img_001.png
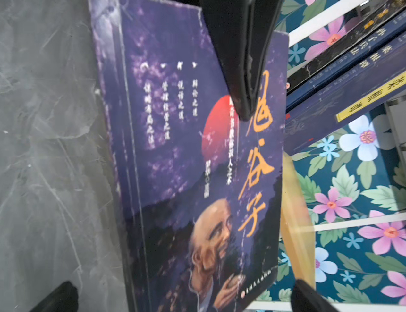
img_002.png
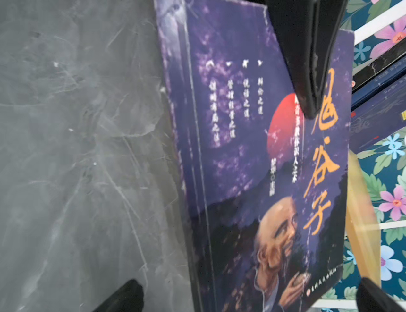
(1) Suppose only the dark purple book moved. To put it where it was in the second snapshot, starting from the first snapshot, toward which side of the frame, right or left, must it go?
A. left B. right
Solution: B
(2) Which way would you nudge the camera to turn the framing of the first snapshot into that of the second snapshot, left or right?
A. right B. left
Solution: B
